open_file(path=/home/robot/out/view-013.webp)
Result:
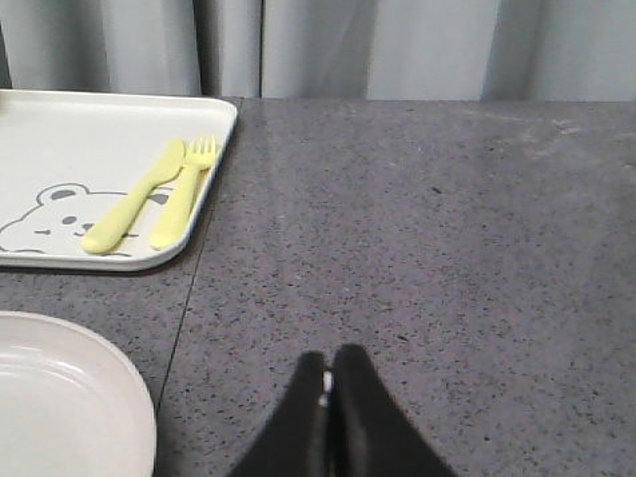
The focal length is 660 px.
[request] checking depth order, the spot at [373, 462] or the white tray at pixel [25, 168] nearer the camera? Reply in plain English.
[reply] Comparing the spot at [373, 462] and the white tray at pixel [25, 168], the smaller distance from the camera belongs to the spot at [373, 462].
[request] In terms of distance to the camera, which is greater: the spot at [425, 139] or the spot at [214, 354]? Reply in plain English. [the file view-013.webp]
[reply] Out of the spot at [425, 139] and the spot at [214, 354], the one further from the camera is the spot at [425, 139].
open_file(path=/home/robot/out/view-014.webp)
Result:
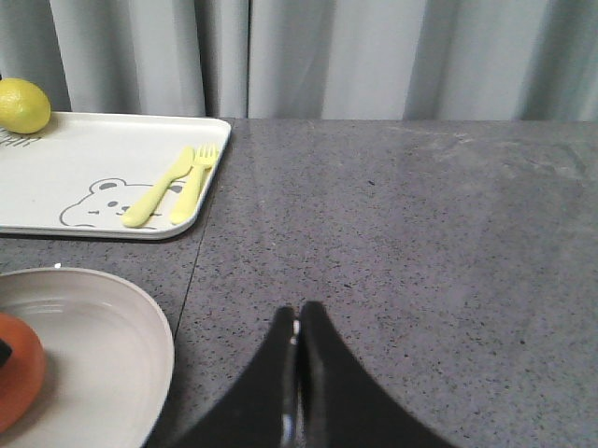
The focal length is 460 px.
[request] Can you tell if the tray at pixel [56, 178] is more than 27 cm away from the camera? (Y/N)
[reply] Y
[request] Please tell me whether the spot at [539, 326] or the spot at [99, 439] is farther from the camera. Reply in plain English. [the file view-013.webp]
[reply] Of the spot at [539, 326] and the spot at [99, 439], the one with the larger depth is the spot at [539, 326].
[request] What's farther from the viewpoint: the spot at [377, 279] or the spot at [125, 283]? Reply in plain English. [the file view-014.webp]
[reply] Of the pair the spot at [377, 279] and the spot at [125, 283], the one farther out is the spot at [377, 279].
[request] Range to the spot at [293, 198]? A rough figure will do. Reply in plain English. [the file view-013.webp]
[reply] The spot at [293, 198] lies at roughly 50 cm from the camera.
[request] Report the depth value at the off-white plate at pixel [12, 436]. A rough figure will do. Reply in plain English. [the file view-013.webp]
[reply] The depth of the off-white plate at pixel [12, 436] is 31 cm.
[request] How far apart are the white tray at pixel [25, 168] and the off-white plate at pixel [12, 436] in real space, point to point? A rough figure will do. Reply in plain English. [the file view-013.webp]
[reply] The actual distance between the white tray at pixel [25, 168] and the off-white plate at pixel [12, 436] is close to 28 cm.
